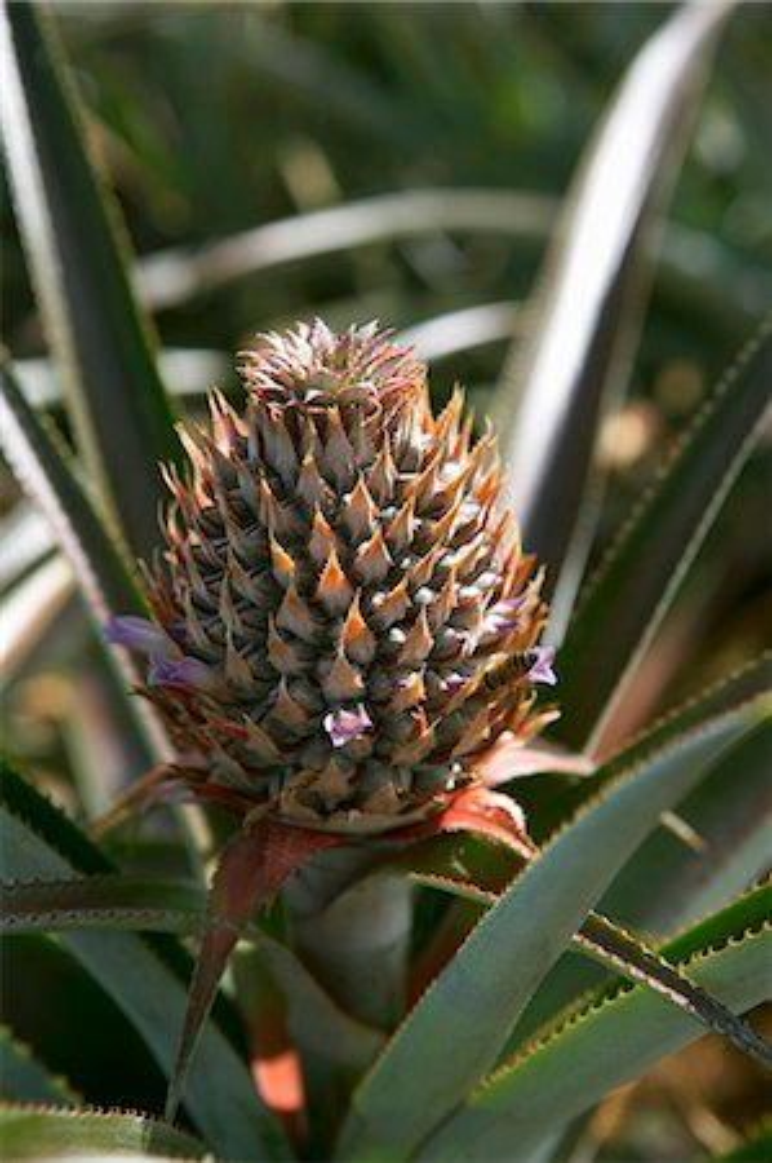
Next, the distance between the plant stem at pixel [349, 960] and the spot at [535, 502]. Report lengths in m. 0.148
Pick the farther one: the plant stem or the spot at [558, 918]. plant stem
At what distance from the camera does the spot at [73, 536] appear (m)? 0.616
Say the depth of the small purple blossom at pixel [140, 637]. Report lengths in m. 0.552
Of the two, the spot at [535, 502] and the spot at [220, 523], which one is farther back? spot at [535, 502]
